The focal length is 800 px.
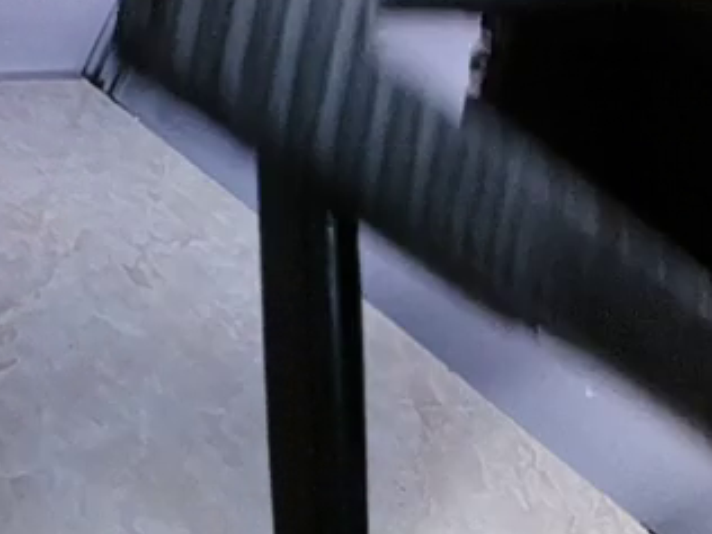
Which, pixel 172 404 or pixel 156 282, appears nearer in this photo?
pixel 172 404

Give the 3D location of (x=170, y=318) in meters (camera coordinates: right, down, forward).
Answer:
(-0.106, 0.029, 0.445)

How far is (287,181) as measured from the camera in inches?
2.52

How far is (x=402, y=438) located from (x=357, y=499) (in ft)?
1.364

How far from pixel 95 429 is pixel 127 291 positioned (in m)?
0.119

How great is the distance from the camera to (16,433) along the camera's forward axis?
0.312 meters

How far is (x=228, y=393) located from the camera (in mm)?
418

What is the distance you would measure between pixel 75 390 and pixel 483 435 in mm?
286

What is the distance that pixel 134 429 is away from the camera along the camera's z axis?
1.165 feet

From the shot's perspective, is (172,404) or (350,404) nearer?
(350,404)

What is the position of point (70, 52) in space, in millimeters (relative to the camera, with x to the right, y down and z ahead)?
(-264, -204, 697)

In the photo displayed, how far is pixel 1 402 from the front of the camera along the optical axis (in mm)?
320

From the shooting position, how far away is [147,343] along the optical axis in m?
0.416

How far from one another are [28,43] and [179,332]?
35.7 cm

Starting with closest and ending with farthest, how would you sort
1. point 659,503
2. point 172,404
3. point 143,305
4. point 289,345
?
1. point 289,345
2. point 172,404
3. point 143,305
4. point 659,503

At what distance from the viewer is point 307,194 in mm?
64

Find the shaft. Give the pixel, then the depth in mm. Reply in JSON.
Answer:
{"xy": [316, 440], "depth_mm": 67}

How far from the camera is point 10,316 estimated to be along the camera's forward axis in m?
0.370
